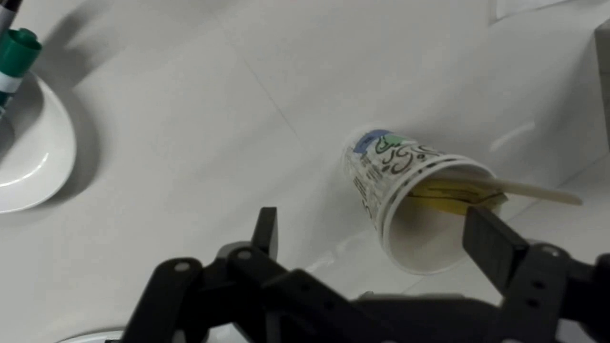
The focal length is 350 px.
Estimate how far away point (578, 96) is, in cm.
38.9
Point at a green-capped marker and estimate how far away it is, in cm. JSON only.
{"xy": [20, 45], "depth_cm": 20.7}
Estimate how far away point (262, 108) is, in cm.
29.9
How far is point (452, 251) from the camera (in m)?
0.266
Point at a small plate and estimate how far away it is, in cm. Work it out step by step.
Position in the image: (36, 138)
Edges: (38, 76), (38, 204)
Apparent size = 204 - 76 = 128 px
Actual size ≈ 9.6 cm
Distance from the camera = focal length * actual size / apparent size = 350 * 9.6 / 128 = 26.2 cm
